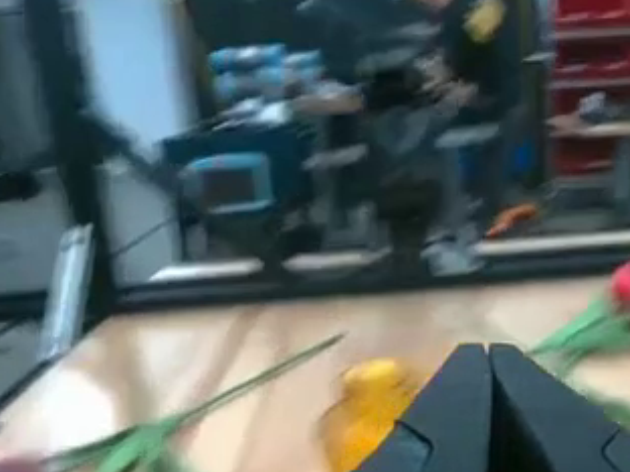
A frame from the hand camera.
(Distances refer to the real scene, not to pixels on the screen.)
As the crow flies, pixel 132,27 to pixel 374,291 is 456 centimetres.
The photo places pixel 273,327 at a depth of 71 centimetres.
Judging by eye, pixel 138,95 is 495 centimetres from the camera.
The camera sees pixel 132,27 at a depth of 487 centimetres.
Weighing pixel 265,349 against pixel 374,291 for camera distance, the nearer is pixel 265,349.
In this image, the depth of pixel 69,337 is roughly 73 centimetres.
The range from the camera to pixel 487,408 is 8 centimetres.
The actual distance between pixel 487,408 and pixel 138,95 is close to 513 centimetres.
